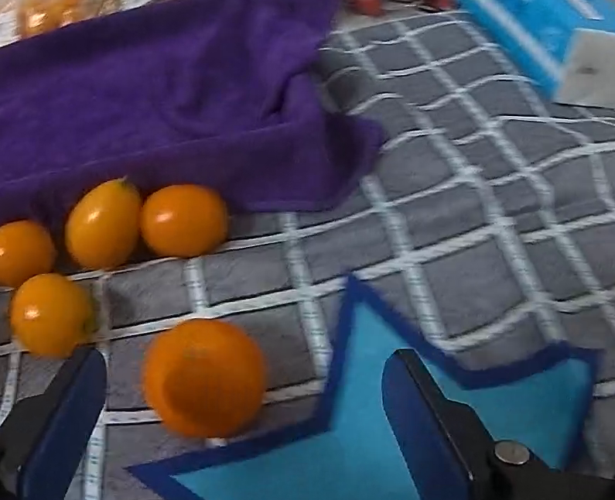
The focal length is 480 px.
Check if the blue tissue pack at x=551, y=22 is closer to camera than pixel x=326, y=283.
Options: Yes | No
No
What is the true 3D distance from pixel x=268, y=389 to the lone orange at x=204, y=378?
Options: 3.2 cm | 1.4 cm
3.2 cm
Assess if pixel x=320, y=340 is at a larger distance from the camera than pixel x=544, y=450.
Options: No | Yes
Yes
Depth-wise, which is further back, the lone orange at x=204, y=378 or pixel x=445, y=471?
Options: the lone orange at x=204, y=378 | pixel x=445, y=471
the lone orange at x=204, y=378
